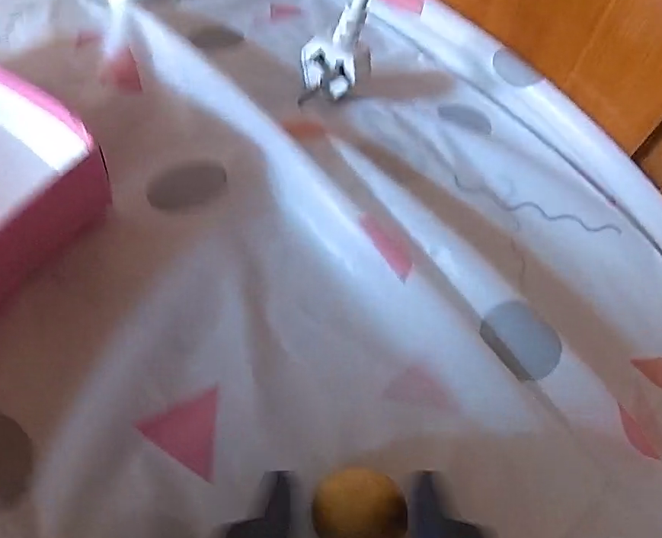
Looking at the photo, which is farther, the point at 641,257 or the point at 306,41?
the point at 306,41

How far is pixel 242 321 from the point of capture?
0.478 feet

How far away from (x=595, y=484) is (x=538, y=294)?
8.0 centimetres

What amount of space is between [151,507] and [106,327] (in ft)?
0.188

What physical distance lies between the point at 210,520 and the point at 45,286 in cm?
9.4

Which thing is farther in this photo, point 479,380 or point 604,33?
point 604,33

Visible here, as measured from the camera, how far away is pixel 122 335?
13.5 centimetres

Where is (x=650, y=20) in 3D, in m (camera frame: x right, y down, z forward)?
(0.162, -0.143, 0.181)

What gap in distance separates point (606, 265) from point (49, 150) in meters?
0.245

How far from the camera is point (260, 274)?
0.509 feet

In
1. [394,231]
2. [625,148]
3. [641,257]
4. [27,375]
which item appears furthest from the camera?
[625,148]

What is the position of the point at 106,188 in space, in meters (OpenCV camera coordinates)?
(-0.078, -0.031, 0.150)

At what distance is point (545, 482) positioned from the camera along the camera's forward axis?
134mm

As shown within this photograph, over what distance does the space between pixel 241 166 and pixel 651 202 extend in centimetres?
20.6

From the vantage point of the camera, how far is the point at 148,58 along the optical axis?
0.205 m

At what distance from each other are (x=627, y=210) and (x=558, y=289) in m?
0.078

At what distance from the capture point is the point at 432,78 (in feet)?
0.843

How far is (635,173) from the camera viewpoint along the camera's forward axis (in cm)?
21.2

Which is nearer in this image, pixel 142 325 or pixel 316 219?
pixel 142 325

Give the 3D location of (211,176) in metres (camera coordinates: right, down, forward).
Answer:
(-0.046, -0.037, 0.174)

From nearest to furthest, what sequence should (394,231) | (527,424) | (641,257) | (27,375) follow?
(27,375)
(527,424)
(394,231)
(641,257)

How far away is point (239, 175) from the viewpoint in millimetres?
176

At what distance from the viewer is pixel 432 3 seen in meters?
0.261
